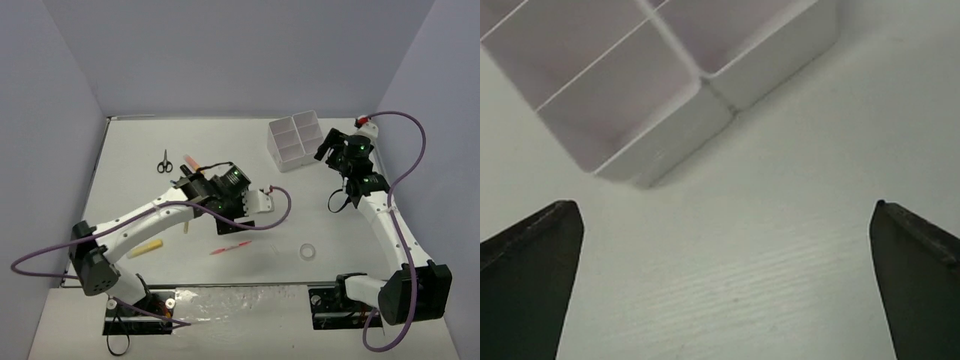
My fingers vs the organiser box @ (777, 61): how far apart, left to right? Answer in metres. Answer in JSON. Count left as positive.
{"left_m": -0.034}
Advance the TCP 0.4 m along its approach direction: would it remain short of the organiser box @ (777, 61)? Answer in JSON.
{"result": false}
